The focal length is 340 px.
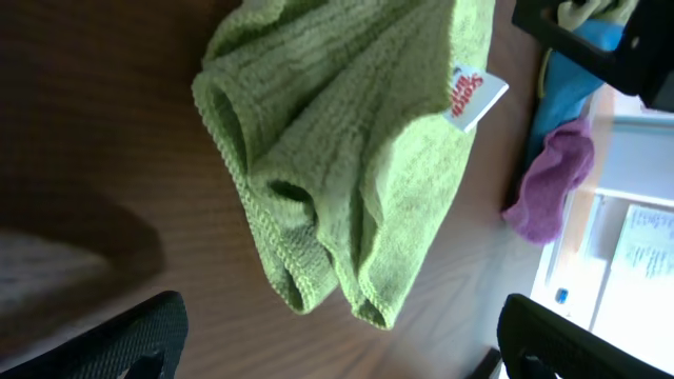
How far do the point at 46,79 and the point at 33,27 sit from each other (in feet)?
0.034

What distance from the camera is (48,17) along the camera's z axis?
0.240 feet

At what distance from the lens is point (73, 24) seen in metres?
0.077

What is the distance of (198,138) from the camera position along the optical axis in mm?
106

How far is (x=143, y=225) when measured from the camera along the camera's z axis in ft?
0.324

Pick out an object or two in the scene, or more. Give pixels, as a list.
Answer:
- white label (471, 97)

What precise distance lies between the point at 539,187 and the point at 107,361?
481 millimetres

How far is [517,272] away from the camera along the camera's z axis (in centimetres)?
65.0

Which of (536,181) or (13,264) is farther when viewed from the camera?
(536,181)

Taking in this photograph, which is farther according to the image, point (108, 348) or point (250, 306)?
point (250, 306)

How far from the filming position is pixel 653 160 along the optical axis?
2.119m

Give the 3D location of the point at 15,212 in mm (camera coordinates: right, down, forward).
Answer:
(-73, 5, 76)

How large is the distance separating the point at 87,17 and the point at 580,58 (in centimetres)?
22.3

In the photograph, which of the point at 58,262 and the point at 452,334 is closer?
the point at 58,262

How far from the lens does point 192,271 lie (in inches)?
4.50

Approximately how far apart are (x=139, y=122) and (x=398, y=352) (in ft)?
0.861

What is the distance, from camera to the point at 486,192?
37.8 cm

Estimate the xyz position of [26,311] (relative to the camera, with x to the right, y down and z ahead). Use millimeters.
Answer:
(-75, 29, 82)
